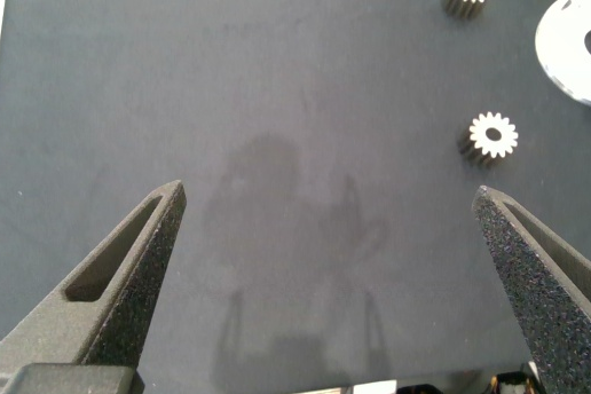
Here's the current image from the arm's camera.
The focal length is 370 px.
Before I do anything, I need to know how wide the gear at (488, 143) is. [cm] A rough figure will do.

4 centimetres

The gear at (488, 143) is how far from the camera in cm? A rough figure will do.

32 centimetres

